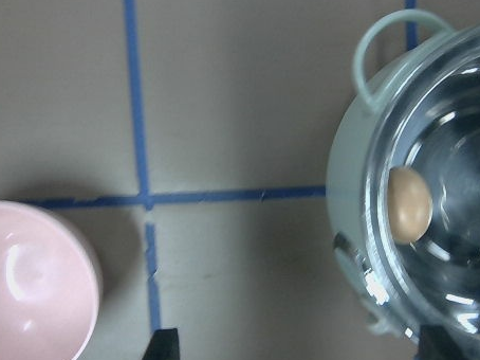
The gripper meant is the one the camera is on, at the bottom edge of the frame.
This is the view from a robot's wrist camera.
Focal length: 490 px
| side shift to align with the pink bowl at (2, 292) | 242 millimetres left |
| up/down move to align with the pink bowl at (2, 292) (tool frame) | 78 millimetres down |
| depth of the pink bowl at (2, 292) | 437 millimetres |
